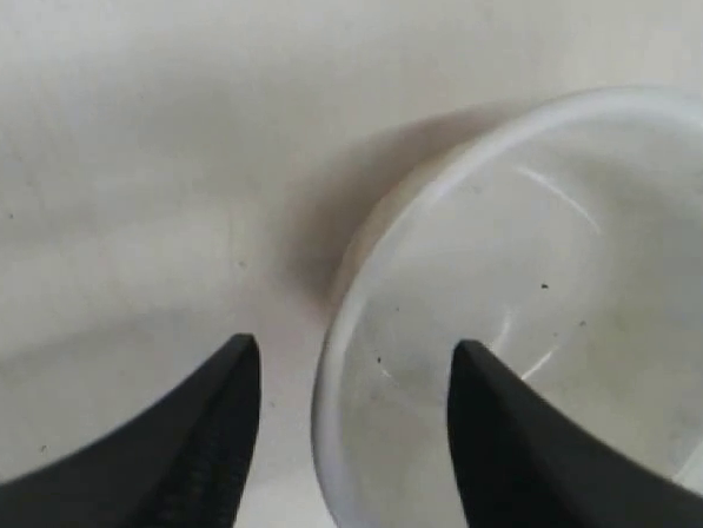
1. Which is closer to where the photo was taken from, the spot at (x=565, y=74) or the spot at (x=71, y=76)?
The spot at (x=71, y=76).
2. Quick check: how far is the spot at (x=565, y=74) from the spot at (x=71, y=76), in cm? Roughly is fine. Write numbers in words.
Thirteen centimetres.
3. What's the depth of the spot at (x=325, y=154) in this frame, in cm? Roughly is fine. Write numbers in words.
Fifteen centimetres.
4. Is the spot at (x=119, y=150) more remote from the camera than the spot at (x=323, y=294)? Write 1 for yes and 0 for no.
0
5. Tell me: the spot at (x=583, y=347) or the spot at (x=59, y=417), which is nearer the camera?
The spot at (x=59, y=417).
6. How far is it from the spot at (x=59, y=417) over to the spot at (x=583, y=347), in cm? Roughly is fine. Write numbers in words.
Sixteen centimetres.
